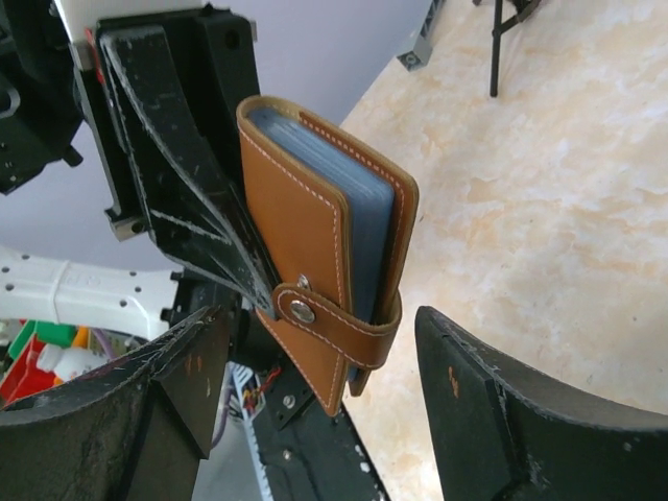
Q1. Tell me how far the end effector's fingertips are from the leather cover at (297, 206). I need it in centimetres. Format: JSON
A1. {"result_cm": 3.7}

